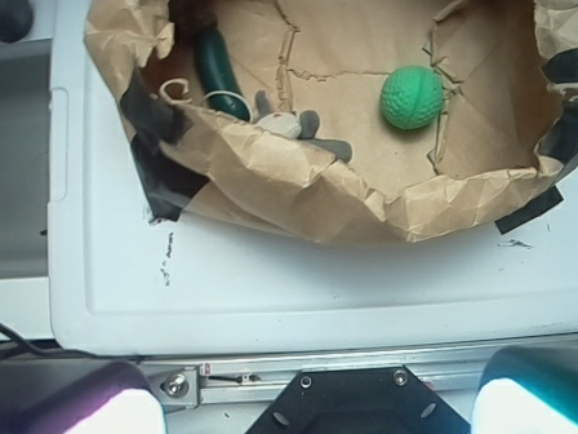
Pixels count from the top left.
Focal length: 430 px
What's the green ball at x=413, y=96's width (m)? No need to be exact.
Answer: 0.04 m
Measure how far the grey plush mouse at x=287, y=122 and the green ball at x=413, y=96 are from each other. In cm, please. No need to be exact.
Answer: 8 cm
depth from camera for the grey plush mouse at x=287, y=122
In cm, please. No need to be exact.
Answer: 27 cm
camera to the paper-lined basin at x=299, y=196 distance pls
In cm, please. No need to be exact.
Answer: 19 cm
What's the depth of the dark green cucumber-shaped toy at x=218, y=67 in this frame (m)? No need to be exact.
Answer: 0.29 m
